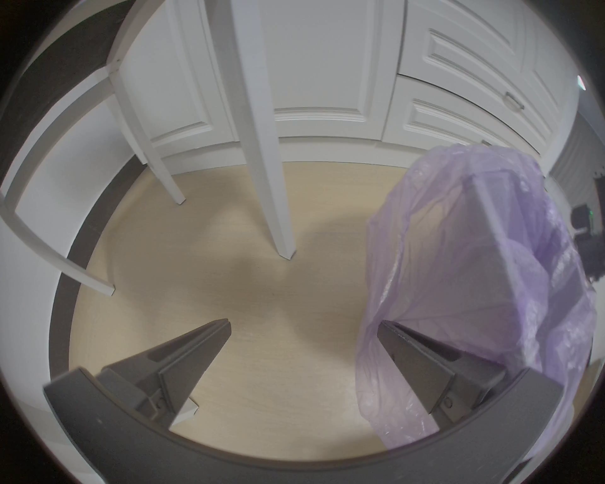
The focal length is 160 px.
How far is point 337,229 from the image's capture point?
1.083 feet

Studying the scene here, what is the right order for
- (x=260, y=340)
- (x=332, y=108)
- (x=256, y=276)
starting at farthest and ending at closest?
(x=332, y=108), (x=256, y=276), (x=260, y=340)

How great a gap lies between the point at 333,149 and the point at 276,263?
35.2 cm

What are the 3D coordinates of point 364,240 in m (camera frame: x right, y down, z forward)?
(0.124, -0.004, 0.315)

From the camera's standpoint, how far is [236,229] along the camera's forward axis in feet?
1.116

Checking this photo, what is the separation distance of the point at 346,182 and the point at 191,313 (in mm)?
459

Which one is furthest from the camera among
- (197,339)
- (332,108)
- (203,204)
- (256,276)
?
(203,204)

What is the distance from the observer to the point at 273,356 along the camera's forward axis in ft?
0.705

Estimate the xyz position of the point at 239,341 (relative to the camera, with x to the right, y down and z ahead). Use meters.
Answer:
(-0.101, 0.159, 0.227)

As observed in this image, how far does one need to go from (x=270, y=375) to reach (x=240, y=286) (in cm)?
15.5

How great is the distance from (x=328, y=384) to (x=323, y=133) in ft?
1.724

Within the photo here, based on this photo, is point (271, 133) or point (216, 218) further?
point (216, 218)

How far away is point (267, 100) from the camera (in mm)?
95

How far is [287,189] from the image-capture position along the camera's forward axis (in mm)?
400

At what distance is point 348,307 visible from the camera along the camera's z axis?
249mm

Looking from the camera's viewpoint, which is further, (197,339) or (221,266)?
(221,266)

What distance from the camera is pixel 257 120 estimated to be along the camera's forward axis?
0.101 meters

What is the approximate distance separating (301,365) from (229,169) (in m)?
0.545

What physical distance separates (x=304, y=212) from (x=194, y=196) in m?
0.331

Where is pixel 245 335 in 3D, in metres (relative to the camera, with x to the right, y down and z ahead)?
(-0.091, 0.151, 0.231)

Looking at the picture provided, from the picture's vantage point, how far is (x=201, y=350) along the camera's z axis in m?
0.062

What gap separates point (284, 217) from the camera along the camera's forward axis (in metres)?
0.205

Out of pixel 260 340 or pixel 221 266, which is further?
pixel 221 266
